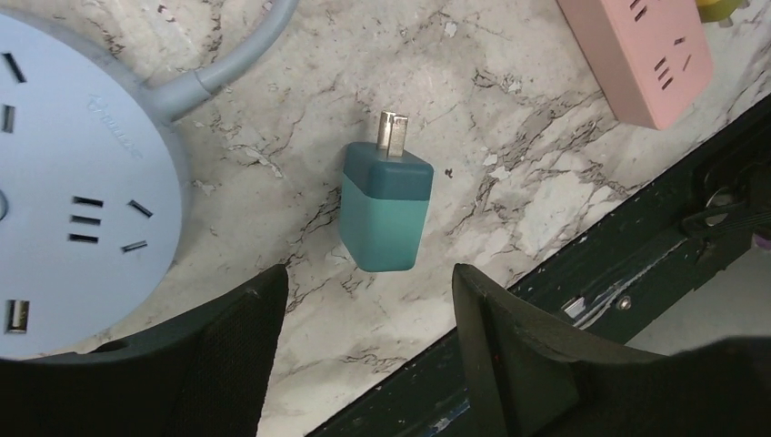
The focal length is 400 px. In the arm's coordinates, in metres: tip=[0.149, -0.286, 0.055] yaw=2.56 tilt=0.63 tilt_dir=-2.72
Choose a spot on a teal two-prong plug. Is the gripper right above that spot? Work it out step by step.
Teal two-prong plug: at (385, 211)
Where the gripper would land: (361, 261)
Error right in the image ~ 0.007 m
Error up in the image ~ 0.022 m
Image right, in the arm's axes = (cos(yaw), sin(yaw)) = (cos(2.56), sin(2.56)) = (-0.836, 0.549)
Image up, in the arm's axes = (-sin(yaw), cos(yaw)) = (-0.549, -0.836)
Move = error right * image right + error up * image up = 0.007 * (-0.836, 0.549) + 0.022 * (-0.549, -0.836) = (-0.018, -0.015) m
Goal = tip + move = (0.149, -0.286) + (-0.018, -0.015) = (0.131, -0.301) m
Distance to move = sqrt((-0.018)**2 + (-0.015)**2) = 0.023 m
Lined up (within 0.02 m)? 0.023 >= 0.02, so no
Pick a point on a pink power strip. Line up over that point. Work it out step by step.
Pink power strip: at (651, 54)
Where the gripper would land: (361, 261)
Error right in the image ~ 0.148 m
Error up in the image ~ 0.081 m
Image right, in the arm's axes = (cos(yaw), sin(yaw)) = (cos(2.56), sin(2.56)) = (-0.836, 0.549)
Image up, in the arm's axes = (-sin(yaw), cos(yaw)) = (-0.549, -0.836)
Move = error right * image right + error up * image up = 0.148 * (-0.836, 0.549) + 0.081 * (-0.549, -0.836) = (-0.168, 0.014) m
Goal = tip + move = (0.149, -0.286) + (-0.168, 0.014) = (-0.019, -0.272) m
Distance to move = sqrt((-0.168)**2 + 0.014**2) = 0.169 m
Lined up before moving (within 0.02 m)? 0.169 >= 0.02, so no
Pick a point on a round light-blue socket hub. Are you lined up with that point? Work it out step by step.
Round light-blue socket hub: at (73, 182)
Where the gripper would land: (361, 261)
Error right in the image ~ -0.090 m
Error up in the image ~ 0.039 m
Image right, in the arm's axes = (cos(yaw), sin(yaw)) = (cos(2.56), sin(2.56)) = (-0.836, 0.549)
Image up, in the arm's axes = (-sin(yaw), cos(yaw)) = (-0.549, -0.836)
Move = error right * image right + error up * image up = -0.090 * (-0.836, 0.549) + 0.039 * (-0.549, -0.836) = (0.054, -0.082) m
Goal = tip + move = (0.149, -0.286) + (0.054, -0.082) = (0.203, -0.368) m
Distance to move = sqrt(0.054**2 + (-0.082)**2) = 0.098 m
Lined up (within 0.02 m)? 0.098 >= 0.02, so no
